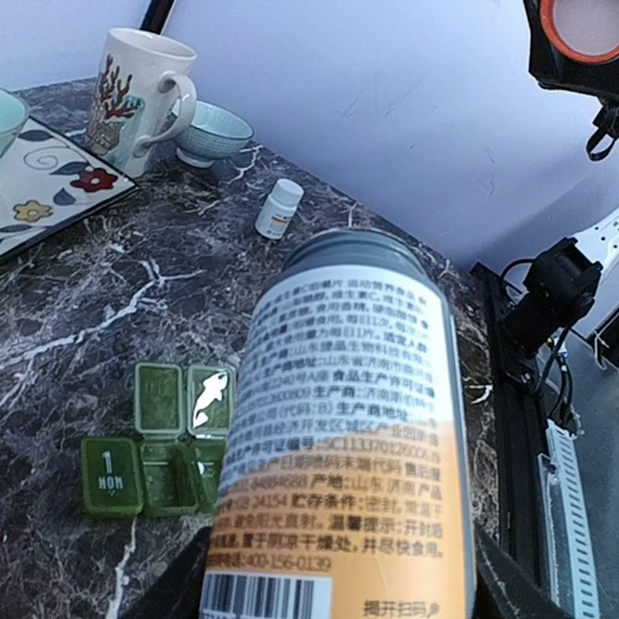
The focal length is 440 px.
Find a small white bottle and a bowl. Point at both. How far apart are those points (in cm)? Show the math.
Small white bottle: at (281, 203), depth ≈ 43.3 cm
Bowl: at (216, 136), depth ≈ 44.7 cm
Difference across the image ≈ 11.2 cm
Depth difference = 44.7 - 43.3 = 1.4 cm
Straight-line distance = sqrt(difference across the image^2 + depth difference^2) = sqrt(11.2^2 + 1.4^2) = 11.3 cm
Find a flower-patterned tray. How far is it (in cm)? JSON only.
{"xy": [47, 183], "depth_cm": 32.6}
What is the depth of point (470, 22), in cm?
55.3
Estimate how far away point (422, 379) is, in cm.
8.0
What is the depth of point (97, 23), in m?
0.534
